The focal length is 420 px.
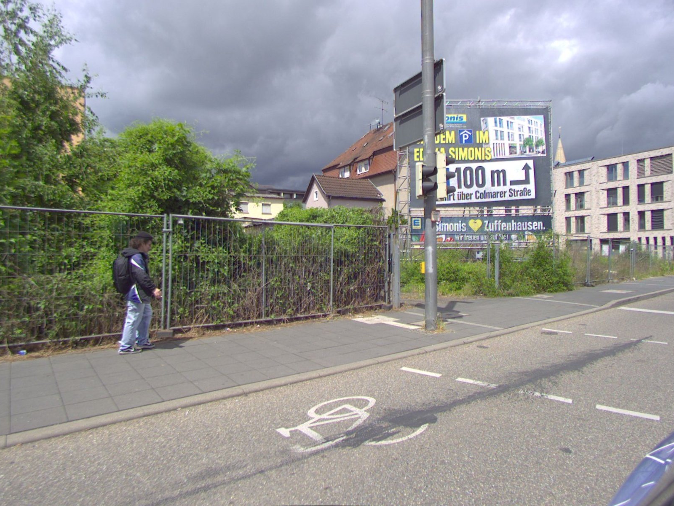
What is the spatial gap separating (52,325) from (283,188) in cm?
6347

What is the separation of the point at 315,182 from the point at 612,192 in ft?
162

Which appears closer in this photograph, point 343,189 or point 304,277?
point 304,277

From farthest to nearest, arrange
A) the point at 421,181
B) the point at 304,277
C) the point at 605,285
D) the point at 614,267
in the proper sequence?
the point at 614,267 > the point at 605,285 > the point at 304,277 > the point at 421,181

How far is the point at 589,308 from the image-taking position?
35.4ft

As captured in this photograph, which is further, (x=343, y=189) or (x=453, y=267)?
(x=343, y=189)

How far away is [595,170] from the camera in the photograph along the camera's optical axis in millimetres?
60959

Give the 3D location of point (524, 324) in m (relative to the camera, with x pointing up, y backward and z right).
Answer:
(-1.34, -8.30, 3.66)

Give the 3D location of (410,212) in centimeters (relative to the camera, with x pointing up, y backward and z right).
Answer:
(345, -3729, 648)

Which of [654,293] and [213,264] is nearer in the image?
[213,264]

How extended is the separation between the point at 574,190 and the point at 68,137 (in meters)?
69.0

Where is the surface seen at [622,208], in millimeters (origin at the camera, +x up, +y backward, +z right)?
(5869, -58040, 38728)

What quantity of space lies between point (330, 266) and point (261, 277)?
1.69 meters

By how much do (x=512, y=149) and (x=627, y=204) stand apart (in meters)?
51.3

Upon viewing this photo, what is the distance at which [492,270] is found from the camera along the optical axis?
14.0 metres

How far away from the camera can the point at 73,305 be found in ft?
20.3

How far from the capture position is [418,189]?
24.6 feet

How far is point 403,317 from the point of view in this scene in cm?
897

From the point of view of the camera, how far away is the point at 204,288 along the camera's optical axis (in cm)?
722

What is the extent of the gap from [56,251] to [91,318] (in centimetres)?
224

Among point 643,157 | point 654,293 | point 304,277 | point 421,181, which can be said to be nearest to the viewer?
point 421,181

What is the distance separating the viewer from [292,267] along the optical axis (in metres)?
8.52

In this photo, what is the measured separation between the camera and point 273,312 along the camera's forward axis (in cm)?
808
